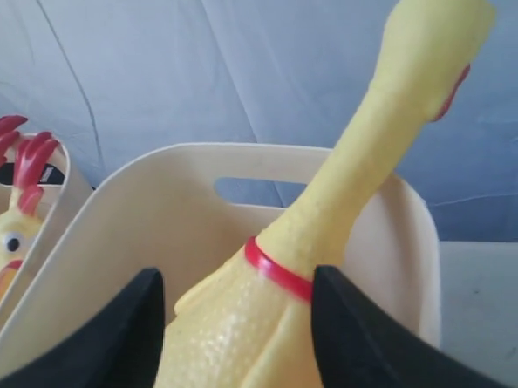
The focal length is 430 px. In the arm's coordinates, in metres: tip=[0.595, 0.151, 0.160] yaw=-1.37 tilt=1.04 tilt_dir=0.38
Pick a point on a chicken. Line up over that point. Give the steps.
Chicken: pixel (237, 353)
Where the gripper would land: (274, 352)
Offset right in the image: about -0.014 m
Offset up in the image: about 0.000 m
Image right, in the arm's axes = (cos(yaw), sin(yaw)) = (cos(-1.37), sin(-1.37)) = (0.199, -0.980)
Image up, in the arm's axes = (-sin(yaw), cos(yaw)) = (0.980, 0.199)
Move = offset right * image right + offset up * image up = -0.014 * (0.199, -0.980) + 0.000 * (0.980, 0.199) = (-0.003, 0.014) m
New position = tip + move = (0.595, 0.151) + (-0.003, 0.014) = (0.592, 0.165) m
Distance to move = sqrt((-0.003)^2 + 0.014^2) = 0.014 m
Already lined up (within 0.02 m)? 0.014 < 0.02, so yes
